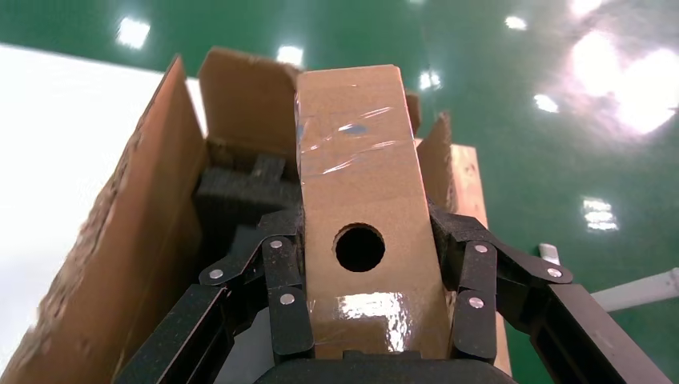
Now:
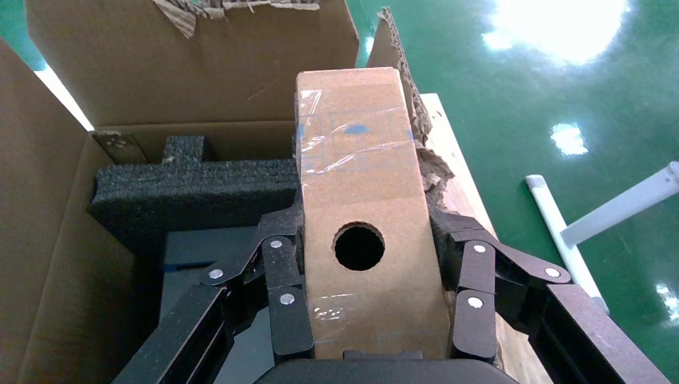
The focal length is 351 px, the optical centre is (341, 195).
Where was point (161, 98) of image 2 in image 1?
[265, 129]
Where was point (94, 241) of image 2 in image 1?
[188, 220]
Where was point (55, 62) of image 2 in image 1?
[205, 92]
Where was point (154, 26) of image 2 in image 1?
[281, 86]
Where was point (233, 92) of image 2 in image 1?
hidden
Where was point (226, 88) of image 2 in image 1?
hidden
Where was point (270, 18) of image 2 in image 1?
hidden
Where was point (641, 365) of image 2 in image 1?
on the gripper
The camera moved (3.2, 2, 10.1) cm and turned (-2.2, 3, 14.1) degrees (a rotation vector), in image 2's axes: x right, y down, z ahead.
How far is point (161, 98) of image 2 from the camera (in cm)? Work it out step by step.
Same point in image 1: (265, 129)
Lens distortion: small
With the camera's turn undone = (265, 129) rotated by (2.2, -3, -14.1) degrees = (229, 137)
Parallax in x = 229 - 161 = 68 px
Pixels from centre = 229 - 341 = -112 px
Depth = (focal length · move right - pixels from centre · move ahead) / parallax = (351 · 3.2 - (-112) · 10.1) / 68 = (1123.2 - (-1131.2)) / 68 = 2254.4 / 68 = 33.2 cm
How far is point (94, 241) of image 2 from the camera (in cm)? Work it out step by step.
Same point in image 1: (188, 220)
Lens distortion: small
With the camera's turn undone = (188, 220) rotated by (2.2, -3, -14.1) degrees = (176, 247)
Parallax in x = 176 - 94 = 82 px
Pixels from centre = 176 - 341 = -165 px
Depth = (focal length · move right - pixels from centre · move ahead) / parallax = (351 · 3.2 - (-165) · 10.1) / 82 = (1123.2 - (-1666.5)) / 82 = 2789.7 / 82 = 34.0 cm
